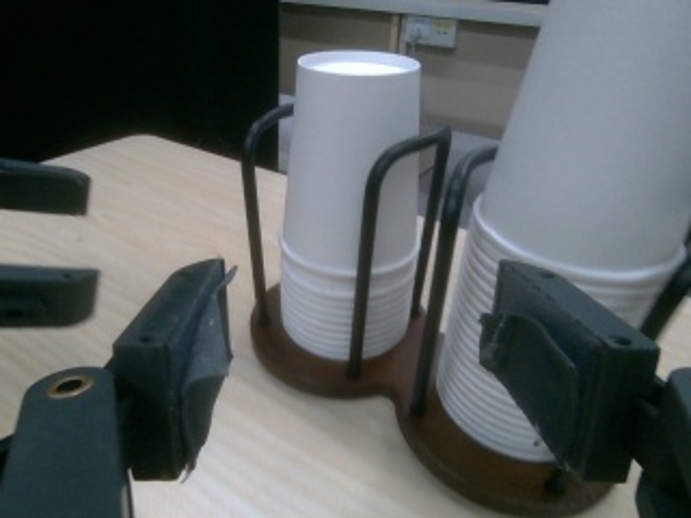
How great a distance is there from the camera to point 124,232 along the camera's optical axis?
1.237ft

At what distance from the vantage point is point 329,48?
190.2cm

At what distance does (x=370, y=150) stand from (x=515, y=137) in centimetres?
6.0

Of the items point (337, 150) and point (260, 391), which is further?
point (260, 391)

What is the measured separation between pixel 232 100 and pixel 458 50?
0.784m

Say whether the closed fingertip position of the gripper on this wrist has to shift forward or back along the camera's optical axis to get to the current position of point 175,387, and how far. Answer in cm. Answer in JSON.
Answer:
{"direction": "back", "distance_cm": 4.6}

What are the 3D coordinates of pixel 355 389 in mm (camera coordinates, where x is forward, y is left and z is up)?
(242, -5, -67)

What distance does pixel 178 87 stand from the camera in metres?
1.350

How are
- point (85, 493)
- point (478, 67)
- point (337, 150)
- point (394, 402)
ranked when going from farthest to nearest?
point (478, 67)
point (394, 402)
point (337, 150)
point (85, 493)

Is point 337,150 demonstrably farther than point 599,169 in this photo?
Yes

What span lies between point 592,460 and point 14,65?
1.241 metres

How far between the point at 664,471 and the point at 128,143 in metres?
0.594

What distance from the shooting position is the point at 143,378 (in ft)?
0.214

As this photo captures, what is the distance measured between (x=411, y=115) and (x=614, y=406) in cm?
16.0

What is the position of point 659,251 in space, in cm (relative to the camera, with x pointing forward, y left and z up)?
(15.8, -10.1, 0.2)

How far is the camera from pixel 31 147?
104.8cm

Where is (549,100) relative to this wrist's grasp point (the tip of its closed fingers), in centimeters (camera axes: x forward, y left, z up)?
(3.7, -6.1, 5.6)

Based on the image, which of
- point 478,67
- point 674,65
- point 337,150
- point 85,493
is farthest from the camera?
point 478,67

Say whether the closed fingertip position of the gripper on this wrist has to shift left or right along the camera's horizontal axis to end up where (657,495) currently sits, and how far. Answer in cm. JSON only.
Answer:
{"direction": "right", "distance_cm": 4.0}

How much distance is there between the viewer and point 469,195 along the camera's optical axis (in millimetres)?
1950

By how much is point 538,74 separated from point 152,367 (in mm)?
147

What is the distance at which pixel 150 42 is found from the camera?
1215 millimetres

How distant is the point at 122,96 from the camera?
120.1cm

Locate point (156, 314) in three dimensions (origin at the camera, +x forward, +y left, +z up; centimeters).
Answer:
(7.4, 3.1, -0.9)

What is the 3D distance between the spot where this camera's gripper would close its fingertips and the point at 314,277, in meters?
0.122

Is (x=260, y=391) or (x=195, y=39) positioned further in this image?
(x=195, y=39)

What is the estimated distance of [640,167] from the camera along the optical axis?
0.468 ft
